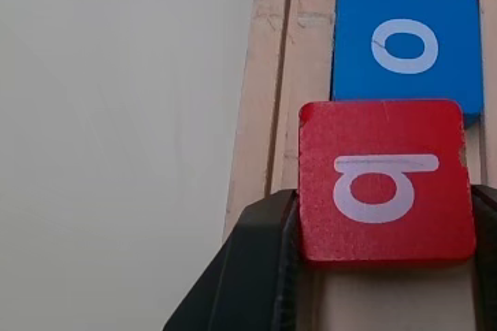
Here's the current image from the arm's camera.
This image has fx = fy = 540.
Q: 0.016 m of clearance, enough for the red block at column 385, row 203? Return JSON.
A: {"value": false}
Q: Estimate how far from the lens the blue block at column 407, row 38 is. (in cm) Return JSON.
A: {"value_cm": 11.1}
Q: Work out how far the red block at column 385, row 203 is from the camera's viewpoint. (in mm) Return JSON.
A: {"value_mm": 91}
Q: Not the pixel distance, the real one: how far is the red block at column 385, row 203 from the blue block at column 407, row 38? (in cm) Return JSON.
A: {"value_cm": 3.9}
